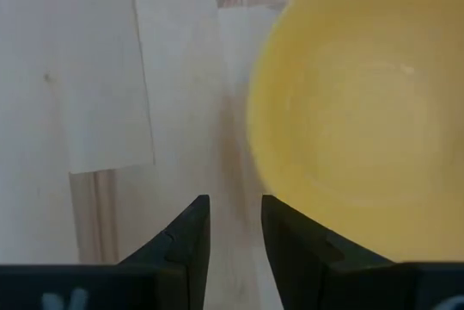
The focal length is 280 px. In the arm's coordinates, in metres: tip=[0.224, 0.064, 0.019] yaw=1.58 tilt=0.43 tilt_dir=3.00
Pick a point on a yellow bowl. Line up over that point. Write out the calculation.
Yellow bowl: at (365, 104)
Spot straight below the gripper: (225, 197)
Error right in the image ≈ 0.075 m
Error up in the image ≈ 0.048 m
Image right, in the arm's axes = (cos(yaw), sin(yaw)) = (cos(1.58), sin(1.58)) = (-0.009, 1.000)
Image up, in the arm's axes = (-sin(yaw), cos(yaw)) = (-1.000, -0.009)
Move = error right × image right + error up × image up = 0.075 × (-0.009, 1.000) + 0.048 × (-1.000, -0.009) = (-0.049, 0.075) m
New position = tip + move = (0.224, 0.064) + (-0.049, 0.075) = (0.175, 0.139) m
Distance to move = √((-0.049)² + 0.075²) = 0.090 m
Lined up before moving (within 0.02 m)? 0.090 ≥ 0.02, so no
